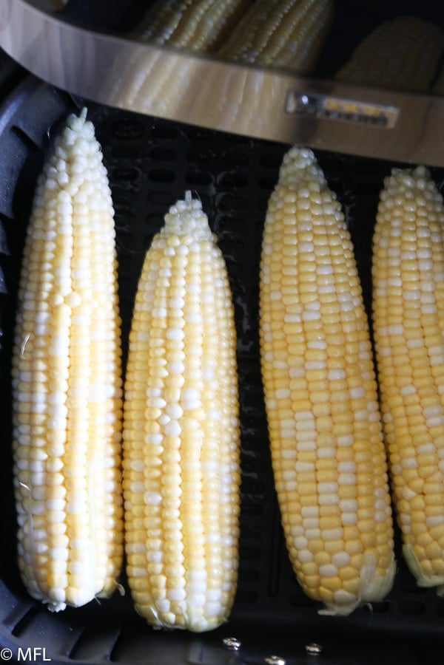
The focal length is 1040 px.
(1) How wide must the gripper open to fit around the yellow corn cob at [67, 383]?
Solution: 4.1 cm
(2) Estimate the physical length of the yellow corn cob at [67, 383] from the picture.
Solution: 19.5 cm
(3) Tell me how far into the scene the yellow corn cob at [67, 383] sits, measured from the camera.
Solution: 40.9 cm
